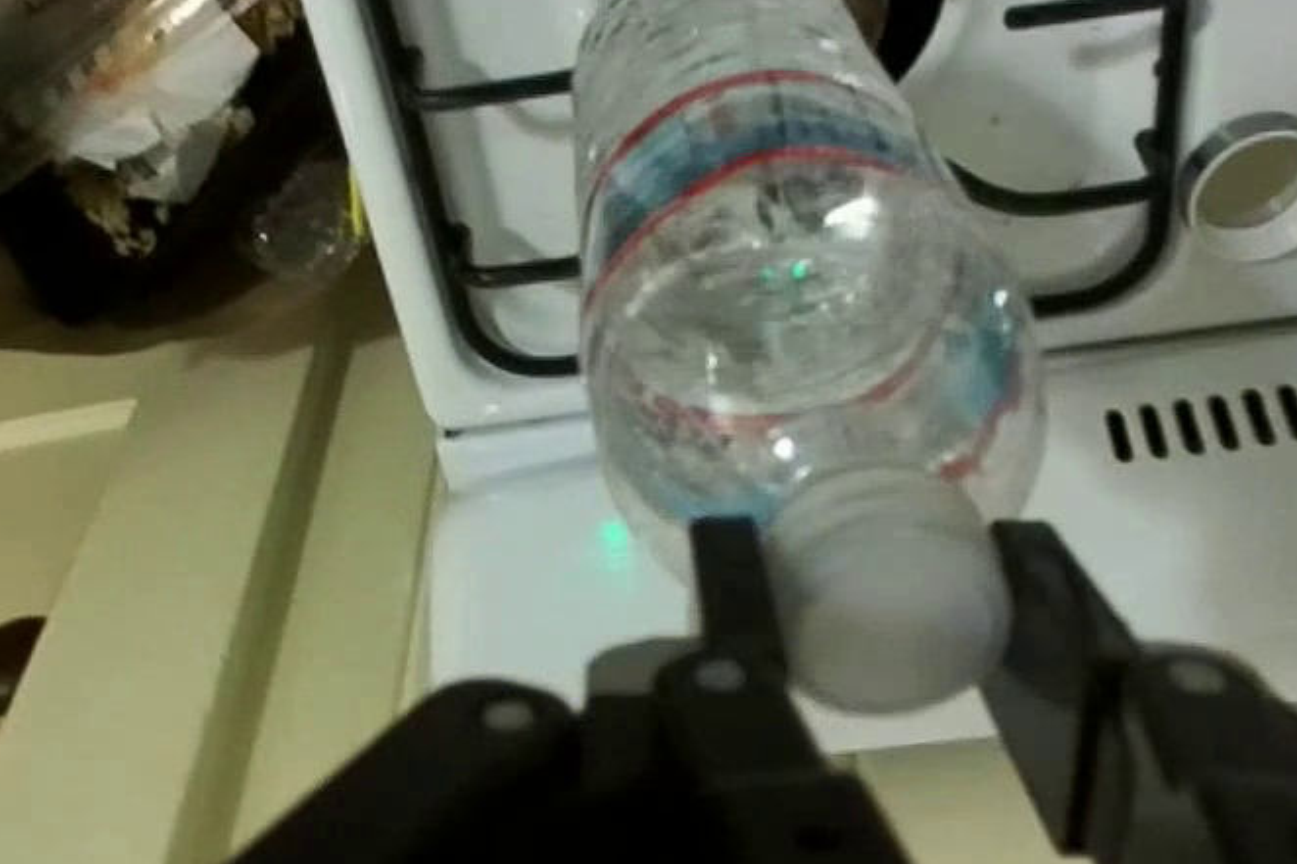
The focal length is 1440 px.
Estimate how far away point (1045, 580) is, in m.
0.15
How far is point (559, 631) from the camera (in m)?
0.47
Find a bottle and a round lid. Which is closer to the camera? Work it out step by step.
Bottle: at (808, 347), depth ≈ 18.5 cm
Round lid: at (896, 612), depth ≈ 15.4 cm
Comparison: 15.4 < 18.5
Closer to the camera: round lid
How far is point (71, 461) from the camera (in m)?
0.96
